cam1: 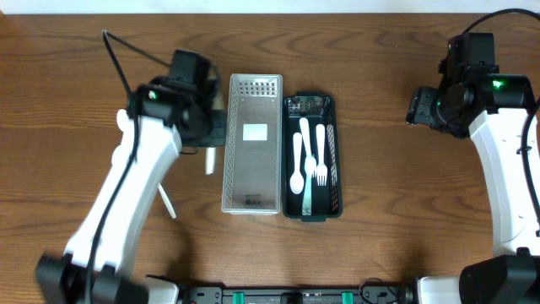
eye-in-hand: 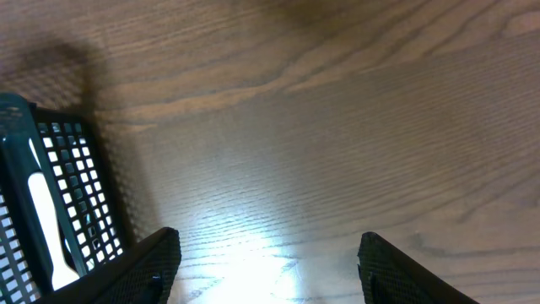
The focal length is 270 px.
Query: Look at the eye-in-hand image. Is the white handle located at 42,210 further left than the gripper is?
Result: yes
